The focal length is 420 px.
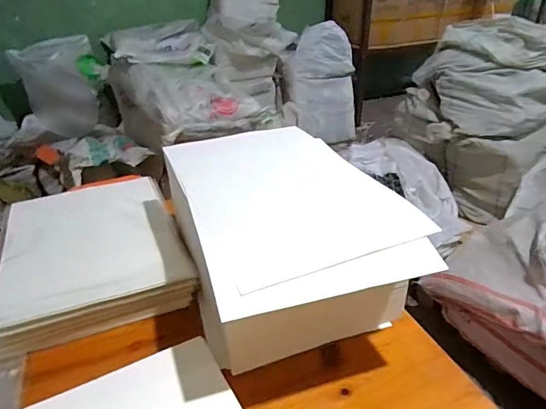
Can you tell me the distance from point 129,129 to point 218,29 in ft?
2.62

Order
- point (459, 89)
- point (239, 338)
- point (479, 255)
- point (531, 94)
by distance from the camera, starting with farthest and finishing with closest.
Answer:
point (459, 89) > point (531, 94) > point (479, 255) > point (239, 338)

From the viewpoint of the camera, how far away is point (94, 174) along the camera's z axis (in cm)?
169.7

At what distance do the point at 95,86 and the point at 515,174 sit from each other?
208.4 centimetres

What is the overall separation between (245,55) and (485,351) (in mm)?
1755

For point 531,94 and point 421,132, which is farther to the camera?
point 421,132

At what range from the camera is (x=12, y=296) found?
1.959ft

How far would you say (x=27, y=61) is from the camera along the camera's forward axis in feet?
6.98

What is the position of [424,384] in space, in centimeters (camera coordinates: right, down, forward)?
(19.0, 22.6, 52.7)

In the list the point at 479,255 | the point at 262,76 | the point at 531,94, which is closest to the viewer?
the point at 479,255

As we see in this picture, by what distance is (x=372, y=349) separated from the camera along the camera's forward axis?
575 mm

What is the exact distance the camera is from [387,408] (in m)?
0.51

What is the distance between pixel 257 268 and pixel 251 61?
6.566 feet

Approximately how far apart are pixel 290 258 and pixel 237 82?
6.433ft

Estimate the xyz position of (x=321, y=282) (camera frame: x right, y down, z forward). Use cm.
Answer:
(5.3, 8.7, 46.6)

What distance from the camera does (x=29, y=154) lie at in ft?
6.42

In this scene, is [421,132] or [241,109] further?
[421,132]

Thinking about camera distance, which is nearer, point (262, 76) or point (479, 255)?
point (479, 255)

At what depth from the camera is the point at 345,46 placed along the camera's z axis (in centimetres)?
264.8

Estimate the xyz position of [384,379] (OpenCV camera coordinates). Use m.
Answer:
(0.143, 0.224, 0.539)

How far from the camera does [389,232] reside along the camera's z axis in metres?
0.53

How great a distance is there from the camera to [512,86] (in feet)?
5.49

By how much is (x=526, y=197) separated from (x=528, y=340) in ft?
2.65
